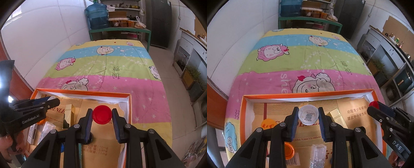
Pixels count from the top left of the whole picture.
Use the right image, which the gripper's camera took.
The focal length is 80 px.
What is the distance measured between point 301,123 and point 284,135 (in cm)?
6.7

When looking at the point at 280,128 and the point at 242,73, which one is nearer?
the point at 280,128

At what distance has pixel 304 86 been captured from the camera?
173mm

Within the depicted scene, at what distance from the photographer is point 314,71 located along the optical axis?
0.664 ft

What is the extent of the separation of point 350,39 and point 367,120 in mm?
2477

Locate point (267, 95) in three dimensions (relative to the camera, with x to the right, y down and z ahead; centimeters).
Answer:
(-6.7, 1.0, 11.8)

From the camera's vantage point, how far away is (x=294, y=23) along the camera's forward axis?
4.047 ft

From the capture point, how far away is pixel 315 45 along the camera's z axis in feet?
0.921

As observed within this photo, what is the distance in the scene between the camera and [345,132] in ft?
0.223

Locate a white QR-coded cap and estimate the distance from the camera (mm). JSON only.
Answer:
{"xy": [308, 115], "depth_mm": 112}

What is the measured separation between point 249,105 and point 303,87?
0.397ft

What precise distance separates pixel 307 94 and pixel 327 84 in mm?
73

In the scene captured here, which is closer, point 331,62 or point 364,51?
point 331,62

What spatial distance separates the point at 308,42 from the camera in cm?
28.8

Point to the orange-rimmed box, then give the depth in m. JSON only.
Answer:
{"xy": [287, 95], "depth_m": 0.126}

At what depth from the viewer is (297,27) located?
1.300 meters

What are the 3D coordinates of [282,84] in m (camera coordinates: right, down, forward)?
(-0.058, -0.010, 0.170)

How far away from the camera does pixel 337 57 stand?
25.8 centimetres

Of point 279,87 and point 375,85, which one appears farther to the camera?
point 375,85
